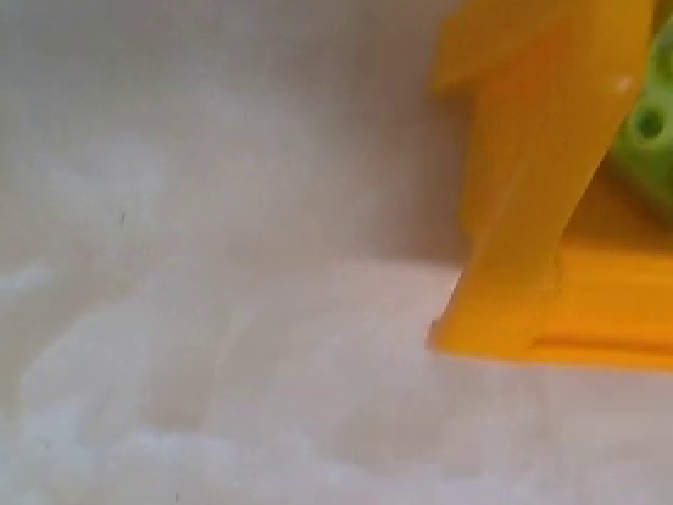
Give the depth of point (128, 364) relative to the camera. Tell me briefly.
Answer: Point (128, 364) sits about 18.5 centimeters away.
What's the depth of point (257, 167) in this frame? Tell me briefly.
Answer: 19.0 centimeters.
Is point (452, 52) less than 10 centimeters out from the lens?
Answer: no
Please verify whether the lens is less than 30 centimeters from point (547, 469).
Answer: yes
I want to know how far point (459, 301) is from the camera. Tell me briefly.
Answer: Roughly 15.7 centimeters from the viewpoint.
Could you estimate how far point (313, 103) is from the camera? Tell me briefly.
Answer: The camera is 19.3 centimeters from point (313, 103).
